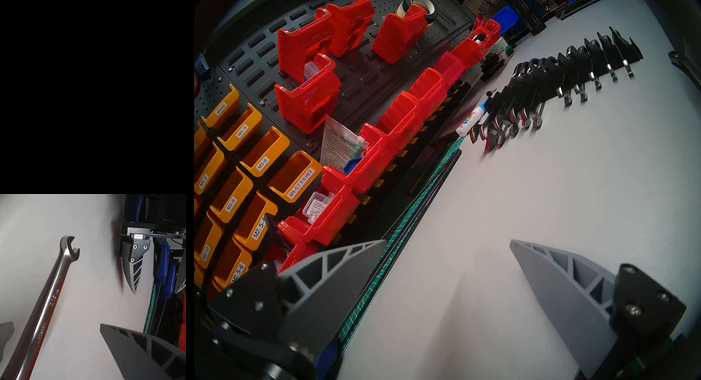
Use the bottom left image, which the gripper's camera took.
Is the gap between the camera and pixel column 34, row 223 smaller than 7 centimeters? No.
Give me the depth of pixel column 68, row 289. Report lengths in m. 0.155
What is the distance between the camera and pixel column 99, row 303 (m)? 0.214
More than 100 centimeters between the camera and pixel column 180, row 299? No.
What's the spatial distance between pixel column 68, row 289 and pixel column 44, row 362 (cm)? 7.0
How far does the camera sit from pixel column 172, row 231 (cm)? 22.4
